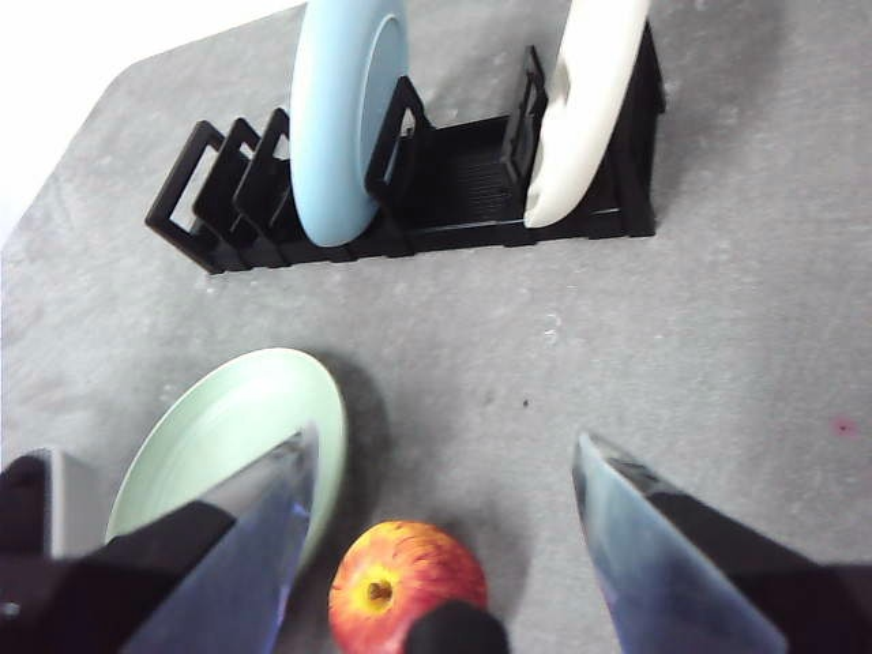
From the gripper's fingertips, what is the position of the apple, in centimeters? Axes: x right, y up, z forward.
-2.0, -8.9, 14.3
